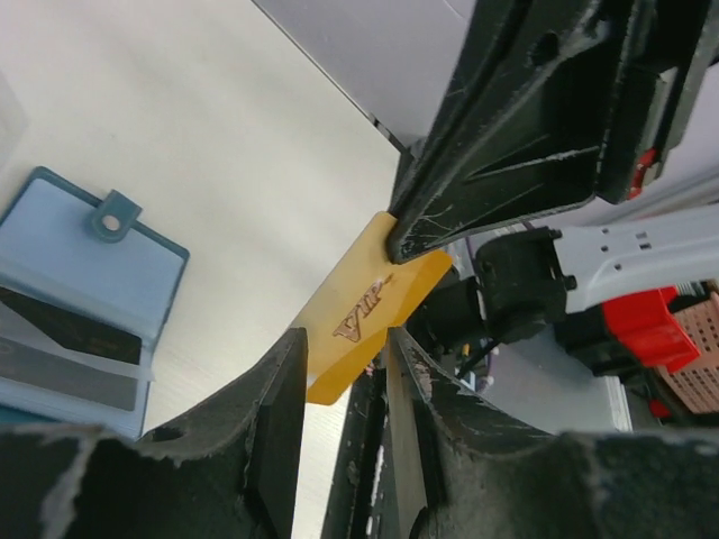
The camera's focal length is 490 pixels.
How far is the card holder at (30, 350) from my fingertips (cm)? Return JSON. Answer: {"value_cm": 16.6}
